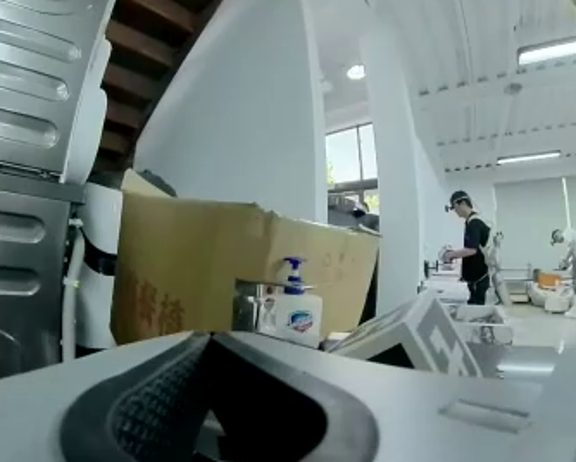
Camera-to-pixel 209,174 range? 1.310m
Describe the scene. A bright indoor workspace with white walls, a ribbed ceiling and long ceiling lights. Containers stand close to the camera beside a wall, with grey metal panels on the left. Someone in dark clothing stands in the background on the right, near white equipment.
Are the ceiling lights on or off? The ceiling lights are on.
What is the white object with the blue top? A pump bottle
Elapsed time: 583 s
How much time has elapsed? 583 seconds
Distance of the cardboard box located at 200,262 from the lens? 0.412m
